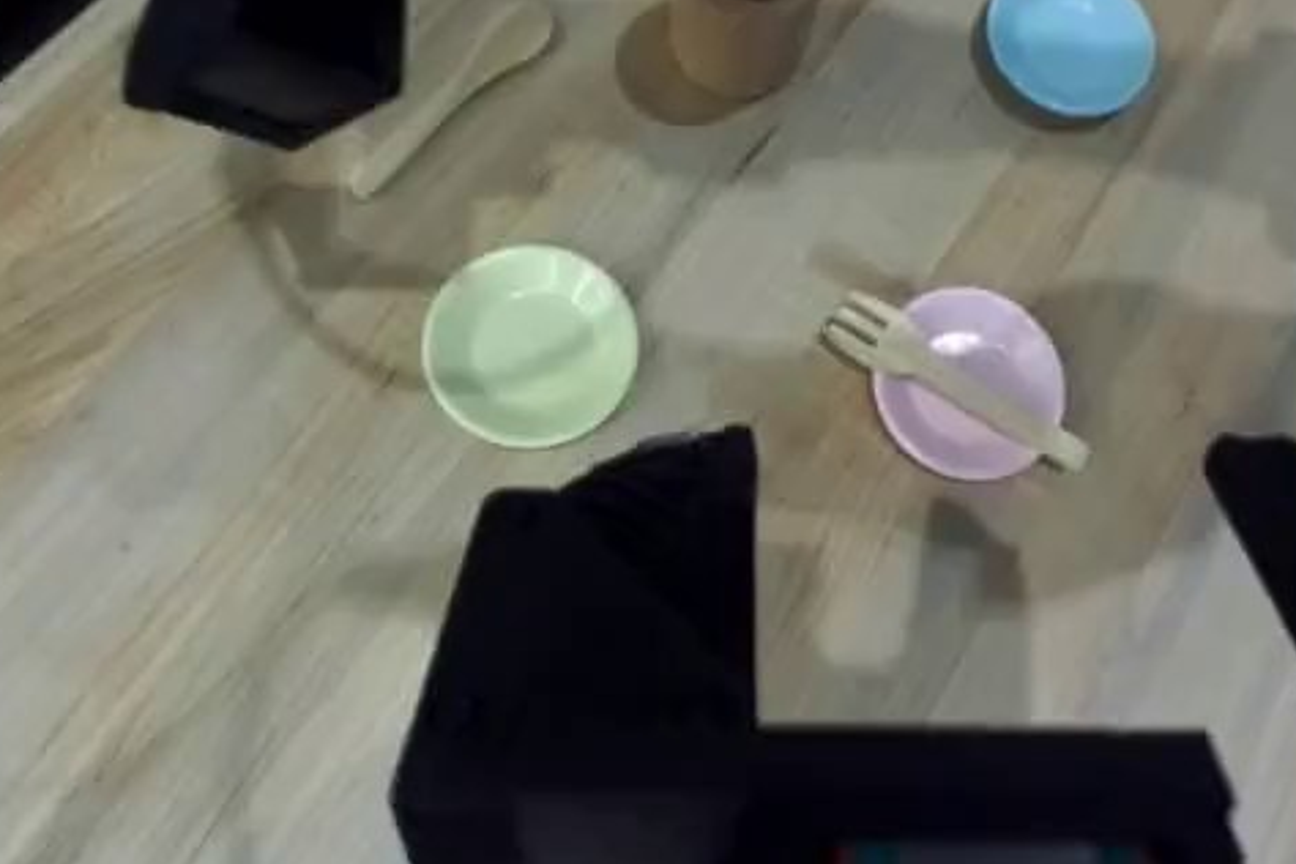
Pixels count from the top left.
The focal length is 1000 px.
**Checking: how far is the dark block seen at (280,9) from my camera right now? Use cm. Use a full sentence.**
Along the camera's viewing axis, the dark block seen at (280,9) is 19.5 centimeters out.

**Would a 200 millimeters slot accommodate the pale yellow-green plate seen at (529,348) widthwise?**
Yes

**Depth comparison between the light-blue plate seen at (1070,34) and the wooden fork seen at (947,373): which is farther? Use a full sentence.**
Comparing the wooden fork seen at (947,373) and the light-blue plate seen at (1070,34), the more distant object is the light-blue plate.

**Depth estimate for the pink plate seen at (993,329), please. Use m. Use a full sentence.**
The z-distance from the camera to the pink plate seen at (993,329) is 0.406 meters.

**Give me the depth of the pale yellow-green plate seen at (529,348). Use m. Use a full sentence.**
From where the picture was taken, the pale yellow-green plate seen at (529,348) is about 0.379 meters away.

